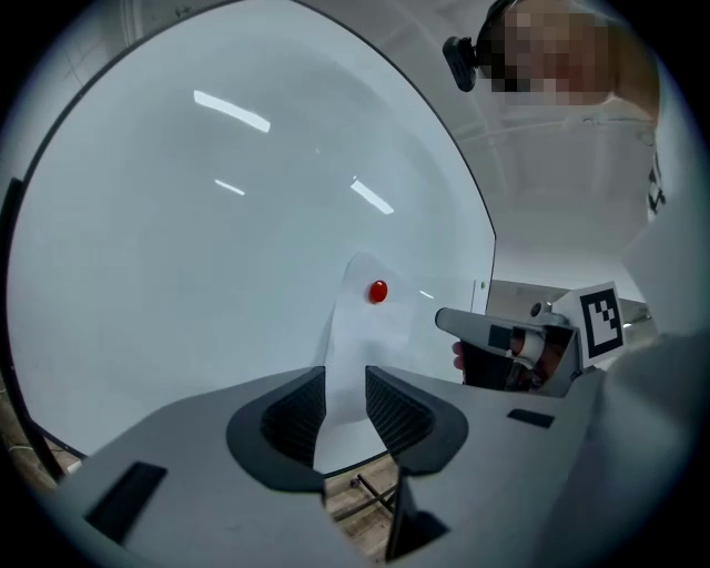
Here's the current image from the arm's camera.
Question: Estimate the real-world distance between pixel [484, 324] and the paper at pixel [372, 333].
Answer: Roughly 13.6 centimetres

Question: Estimate the real-world distance between pixel [301, 353] and pixel [418, 240].
Answer: Roughly 24.4 centimetres

Question: How far off is pixel [244, 359] from whoever took this picture?
Answer: Roughly 13.1 centimetres

Question: How far is the paper at pixel [372, 333] from me, looking through this camera?
Answer: Roughly 22.1 centimetres

Question: depth of pixel [225, 235]
Answer: Roughly 11.6 centimetres

Question: How far does the camera sit from pixel [388, 297]?
Answer: Roughly 23.4 centimetres

